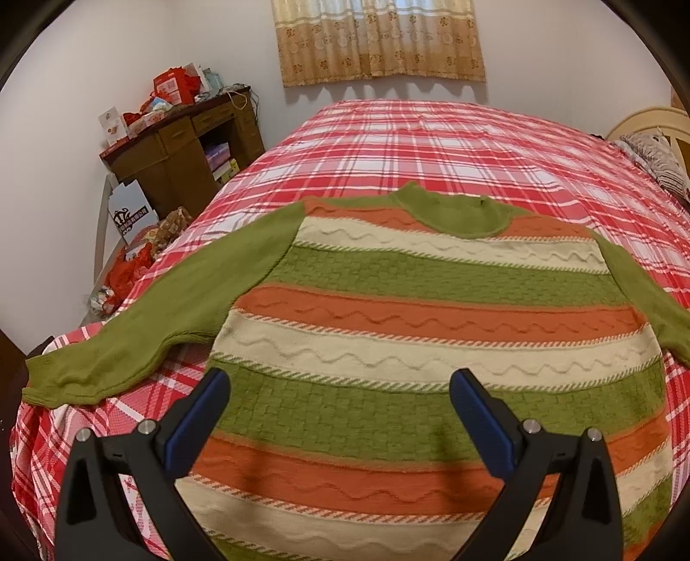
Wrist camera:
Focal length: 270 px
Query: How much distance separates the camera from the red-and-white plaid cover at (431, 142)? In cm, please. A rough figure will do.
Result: About 46cm.
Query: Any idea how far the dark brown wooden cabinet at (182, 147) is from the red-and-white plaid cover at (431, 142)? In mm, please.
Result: About 1375mm.
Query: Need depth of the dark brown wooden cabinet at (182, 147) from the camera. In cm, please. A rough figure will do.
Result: About 114cm.
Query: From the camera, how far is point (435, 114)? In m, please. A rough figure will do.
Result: About 0.67m.
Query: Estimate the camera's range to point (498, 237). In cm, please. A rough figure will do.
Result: About 24cm.
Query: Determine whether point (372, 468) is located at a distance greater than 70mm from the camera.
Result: Yes.
